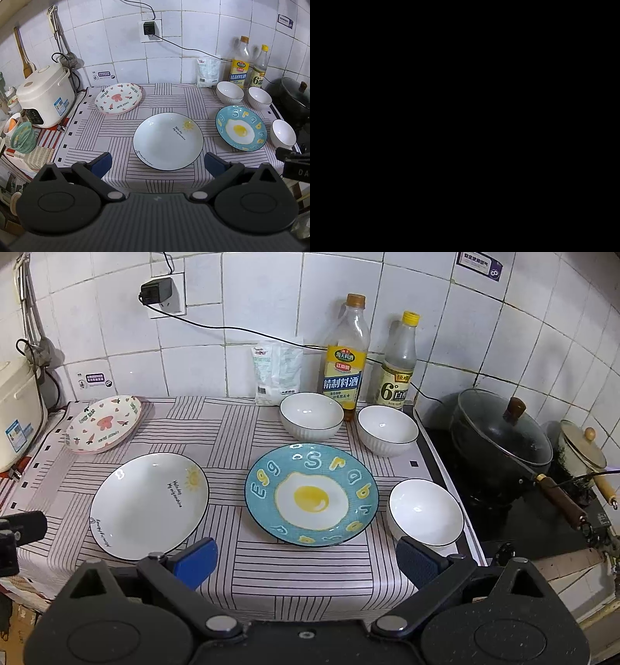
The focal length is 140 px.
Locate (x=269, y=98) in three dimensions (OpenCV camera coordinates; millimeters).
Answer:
(493, -104, 486)

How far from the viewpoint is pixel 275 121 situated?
393mm

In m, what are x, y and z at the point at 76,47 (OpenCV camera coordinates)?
(-0.351, -0.336, 0.528)

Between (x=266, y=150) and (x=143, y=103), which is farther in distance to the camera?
(x=143, y=103)

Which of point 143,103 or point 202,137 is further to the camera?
point 143,103

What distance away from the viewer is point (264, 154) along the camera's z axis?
0.376m

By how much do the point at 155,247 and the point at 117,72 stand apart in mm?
683

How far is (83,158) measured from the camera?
1.396 feet

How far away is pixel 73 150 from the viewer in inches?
17.59

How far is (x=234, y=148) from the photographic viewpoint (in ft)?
1.339

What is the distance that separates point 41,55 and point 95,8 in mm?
363

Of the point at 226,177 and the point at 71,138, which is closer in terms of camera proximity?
the point at 226,177

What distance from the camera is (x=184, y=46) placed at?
0.537 m

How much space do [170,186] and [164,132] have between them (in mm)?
170

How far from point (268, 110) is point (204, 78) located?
0.334 metres

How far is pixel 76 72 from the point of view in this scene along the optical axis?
0.619 metres

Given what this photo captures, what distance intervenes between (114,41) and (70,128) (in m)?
0.395

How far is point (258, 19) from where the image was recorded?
0.382 m

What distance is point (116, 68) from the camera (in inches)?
24.44

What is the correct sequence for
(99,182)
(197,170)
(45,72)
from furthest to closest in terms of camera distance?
(45,72) → (197,170) → (99,182)

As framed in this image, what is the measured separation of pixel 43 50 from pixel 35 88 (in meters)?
0.279

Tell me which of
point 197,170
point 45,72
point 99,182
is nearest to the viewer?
point 99,182

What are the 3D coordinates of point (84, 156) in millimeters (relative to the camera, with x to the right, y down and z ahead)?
(-230, 110, 428)
